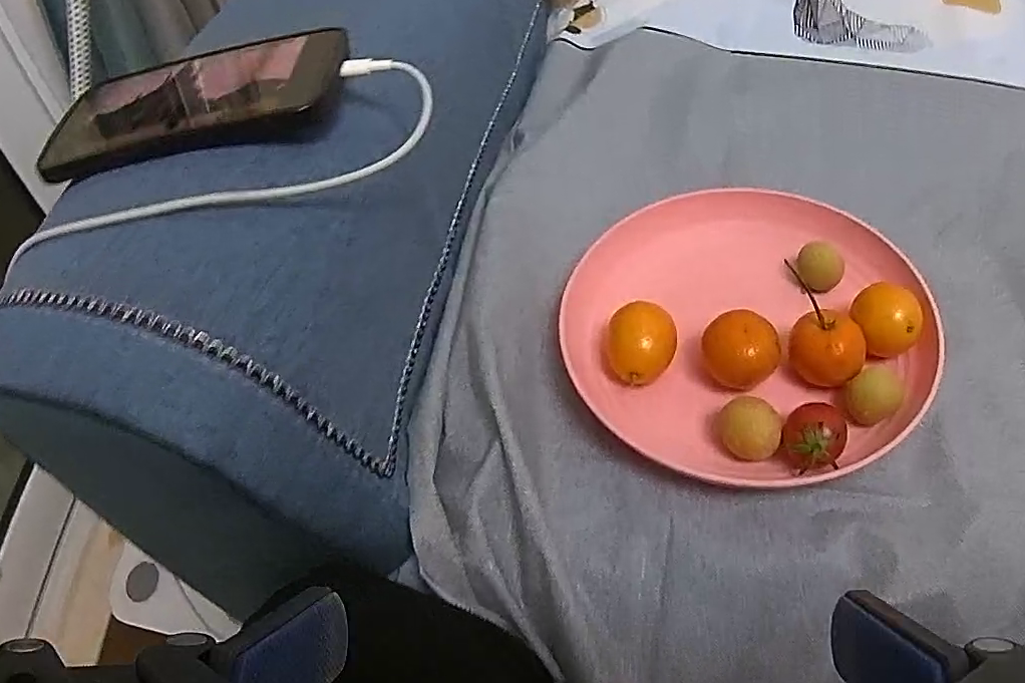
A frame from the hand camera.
The direct distance between the pink plate at x=700, y=254 and the phone at x=249, y=91 works out to 26.0cm.
The true width of the pink plate is 20.0cm.
Depth-wise, of the phone and the pink plate, the nearer is the phone.
